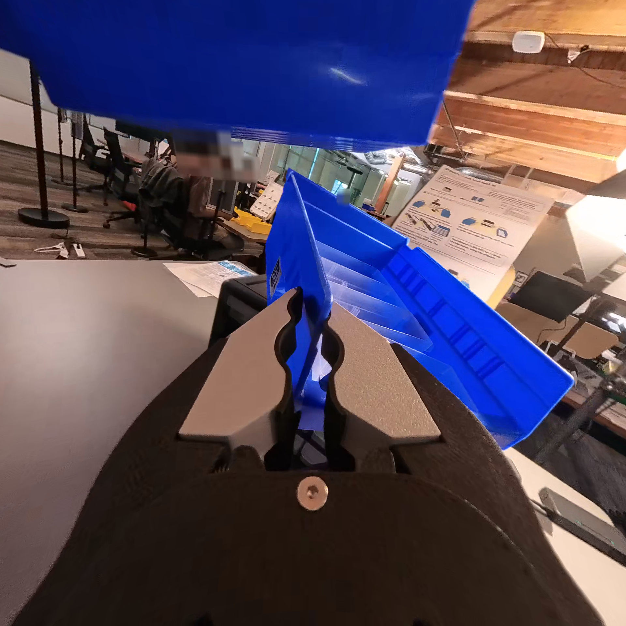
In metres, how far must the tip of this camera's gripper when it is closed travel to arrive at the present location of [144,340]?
0.48

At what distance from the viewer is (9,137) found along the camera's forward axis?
4.68 meters

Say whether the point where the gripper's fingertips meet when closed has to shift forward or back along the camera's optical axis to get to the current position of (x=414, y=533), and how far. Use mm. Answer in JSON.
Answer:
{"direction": "back", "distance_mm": 107}

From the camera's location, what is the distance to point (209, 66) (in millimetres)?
187

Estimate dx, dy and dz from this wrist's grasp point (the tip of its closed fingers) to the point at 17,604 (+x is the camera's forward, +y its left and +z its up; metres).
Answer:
(0.054, 0.231, -0.244)

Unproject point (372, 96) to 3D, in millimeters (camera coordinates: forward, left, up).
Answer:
(214, -49, 177)

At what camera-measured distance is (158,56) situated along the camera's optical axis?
17.8cm

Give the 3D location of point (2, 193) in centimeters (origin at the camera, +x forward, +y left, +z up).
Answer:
(292.7, 346.4, 132.8)

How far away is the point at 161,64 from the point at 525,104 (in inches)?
198.69

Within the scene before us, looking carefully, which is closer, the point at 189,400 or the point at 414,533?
the point at 414,533

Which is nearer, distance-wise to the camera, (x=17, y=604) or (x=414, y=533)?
(x=414, y=533)

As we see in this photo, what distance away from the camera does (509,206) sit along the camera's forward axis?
63.1 cm

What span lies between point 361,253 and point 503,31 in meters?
3.72

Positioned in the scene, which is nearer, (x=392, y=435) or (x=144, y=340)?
(x=392, y=435)

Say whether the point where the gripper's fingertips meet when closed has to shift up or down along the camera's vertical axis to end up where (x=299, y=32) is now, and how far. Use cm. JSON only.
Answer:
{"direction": "up", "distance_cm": 18.0}

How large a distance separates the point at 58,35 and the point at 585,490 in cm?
322.0

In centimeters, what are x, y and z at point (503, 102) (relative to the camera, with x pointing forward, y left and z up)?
(361.8, -262.6, 290.0)

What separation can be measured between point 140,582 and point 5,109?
25.446 ft

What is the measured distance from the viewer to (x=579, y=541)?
448 millimetres

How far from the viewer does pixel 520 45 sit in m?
2.46

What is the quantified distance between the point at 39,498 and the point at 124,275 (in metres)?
0.55

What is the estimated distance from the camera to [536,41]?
2.37m

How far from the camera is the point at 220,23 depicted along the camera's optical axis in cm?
17.2

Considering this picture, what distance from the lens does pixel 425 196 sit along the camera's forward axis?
699mm

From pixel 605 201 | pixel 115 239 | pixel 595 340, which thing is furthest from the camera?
pixel 115 239

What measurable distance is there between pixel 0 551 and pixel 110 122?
638.1 cm

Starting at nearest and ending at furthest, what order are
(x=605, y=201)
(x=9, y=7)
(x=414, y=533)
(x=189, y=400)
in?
1. (x=414, y=533)
2. (x=189, y=400)
3. (x=9, y=7)
4. (x=605, y=201)
